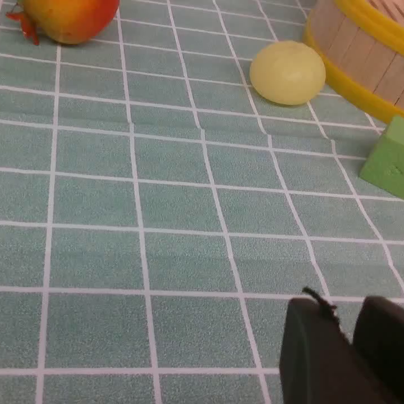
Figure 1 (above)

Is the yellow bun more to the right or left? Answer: Right.
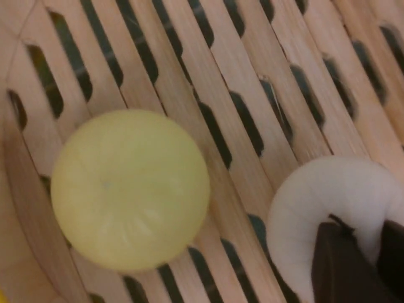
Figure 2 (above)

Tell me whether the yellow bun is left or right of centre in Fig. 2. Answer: Left.
